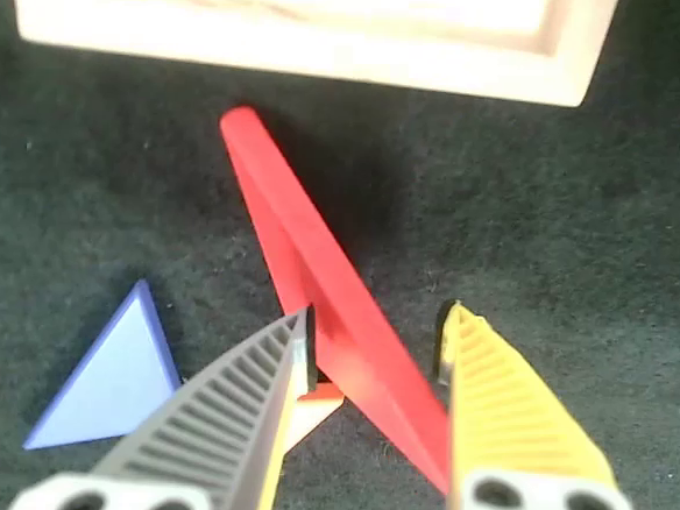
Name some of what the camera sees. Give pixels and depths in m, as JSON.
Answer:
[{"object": "violet-blue triangle", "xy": [110, 373], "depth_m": 0.156}]

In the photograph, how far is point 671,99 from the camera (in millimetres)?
130

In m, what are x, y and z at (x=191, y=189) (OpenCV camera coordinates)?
(-0.038, -0.017, 0.136)

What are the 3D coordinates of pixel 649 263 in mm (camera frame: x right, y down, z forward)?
(88, 2, 151)

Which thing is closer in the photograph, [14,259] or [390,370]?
[390,370]

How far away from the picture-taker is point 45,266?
14.5 cm

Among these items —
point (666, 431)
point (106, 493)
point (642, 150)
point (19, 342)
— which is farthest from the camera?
point (666, 431)

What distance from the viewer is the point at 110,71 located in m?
0.122

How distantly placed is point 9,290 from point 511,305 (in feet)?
0.467

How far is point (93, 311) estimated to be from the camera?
0.152 meters

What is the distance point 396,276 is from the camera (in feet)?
0.492

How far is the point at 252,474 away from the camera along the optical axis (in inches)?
3.36

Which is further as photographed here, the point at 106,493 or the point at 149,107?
the point at 149,107

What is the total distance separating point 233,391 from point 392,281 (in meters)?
0.066

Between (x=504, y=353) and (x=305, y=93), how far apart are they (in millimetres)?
74

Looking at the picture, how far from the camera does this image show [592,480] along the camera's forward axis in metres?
0.079

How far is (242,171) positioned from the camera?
0.125 m

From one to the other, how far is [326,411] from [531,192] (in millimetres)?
90
